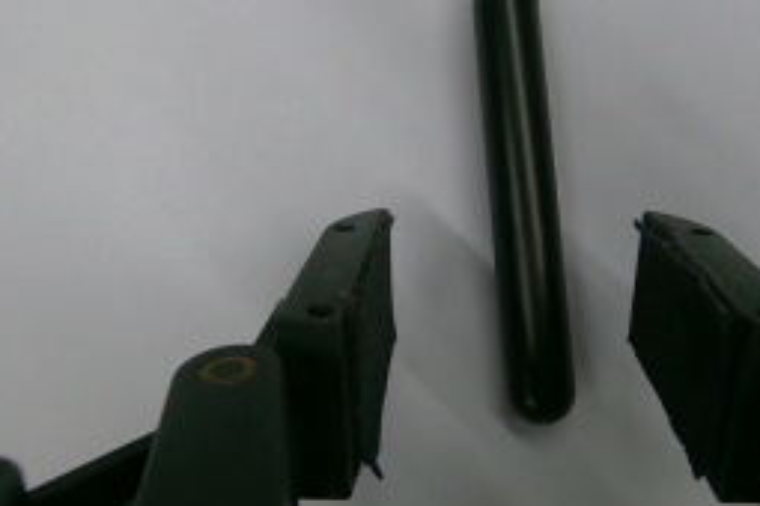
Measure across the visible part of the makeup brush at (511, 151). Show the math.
True size ≈ 1.1 cm
Endpoints: (487, 154), (553, 147)
Apparent size = sqrt((553 - 487)^2 + (154 - 147)^2) = 66 px
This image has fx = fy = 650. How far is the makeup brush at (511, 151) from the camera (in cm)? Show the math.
Distance = focal length * true size / apparent size = 650 * 1.1 / 66 = 10.8 cm
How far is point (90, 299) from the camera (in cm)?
11.7
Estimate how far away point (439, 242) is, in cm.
11.8
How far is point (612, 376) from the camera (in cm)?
11.7
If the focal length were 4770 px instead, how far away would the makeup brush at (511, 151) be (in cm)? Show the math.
Distance = focal length * true size / apparent size = 4770 * 1.1 / 66 = 79.5 cm
